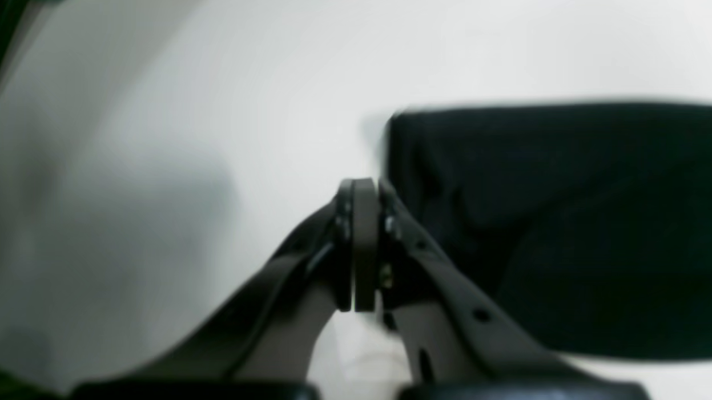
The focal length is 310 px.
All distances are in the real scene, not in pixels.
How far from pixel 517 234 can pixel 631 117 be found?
10.5 cm

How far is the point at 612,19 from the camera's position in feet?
0.669

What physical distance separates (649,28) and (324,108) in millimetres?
226

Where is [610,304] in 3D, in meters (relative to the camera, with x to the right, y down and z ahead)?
(0.159, 0.065, 0.189)

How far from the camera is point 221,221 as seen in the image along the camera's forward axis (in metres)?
0.233

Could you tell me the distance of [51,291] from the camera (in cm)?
23.6

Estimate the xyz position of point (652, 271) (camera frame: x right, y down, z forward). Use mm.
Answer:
(183, 44, 185)

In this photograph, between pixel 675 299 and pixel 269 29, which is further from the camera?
pixel 269 29

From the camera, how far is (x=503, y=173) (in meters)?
0.203

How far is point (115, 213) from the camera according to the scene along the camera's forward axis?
23.6cm

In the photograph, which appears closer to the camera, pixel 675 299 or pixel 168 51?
pixel 675 299

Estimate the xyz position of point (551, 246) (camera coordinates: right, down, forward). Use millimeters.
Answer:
(127, 30, 198)

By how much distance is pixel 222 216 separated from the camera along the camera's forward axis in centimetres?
23.3

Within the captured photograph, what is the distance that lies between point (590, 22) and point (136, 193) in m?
0.347

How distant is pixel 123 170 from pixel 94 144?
0.108 ft

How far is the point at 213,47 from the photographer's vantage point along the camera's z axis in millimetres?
248

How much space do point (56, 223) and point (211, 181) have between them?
128 mm

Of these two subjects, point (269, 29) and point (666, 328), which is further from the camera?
point (269, 29)

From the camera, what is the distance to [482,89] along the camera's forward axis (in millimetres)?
212

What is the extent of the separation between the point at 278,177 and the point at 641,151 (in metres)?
0.242

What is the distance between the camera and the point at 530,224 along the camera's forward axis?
0.199 metres
